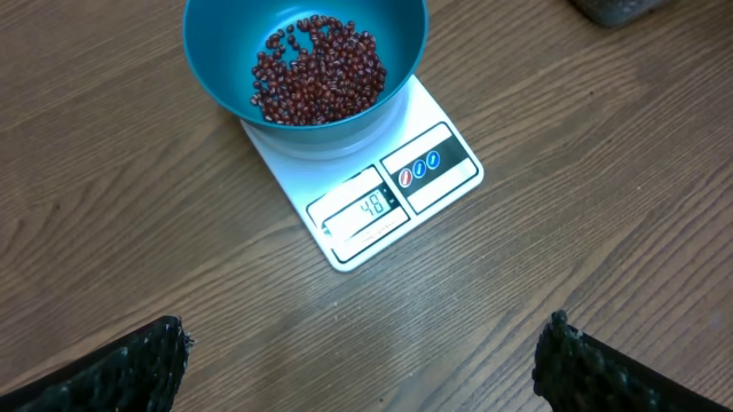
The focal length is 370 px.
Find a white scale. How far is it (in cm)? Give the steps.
Pixel: (368, 187)
Opposite edges: (291, 201), (438, 104)
Size in pixels = √((438 - 291)² + (201 - 104)²) = 176 px
Real size ≈ 15.3 cm
Distance from the camera = focal length · real size / size in pixels = 370 · 15.3 / 176 = 32.2 cm
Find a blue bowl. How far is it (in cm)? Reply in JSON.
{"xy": [230, 26], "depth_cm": 29.2}
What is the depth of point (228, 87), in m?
0.28
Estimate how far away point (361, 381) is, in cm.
29.1
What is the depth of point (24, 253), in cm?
31.4
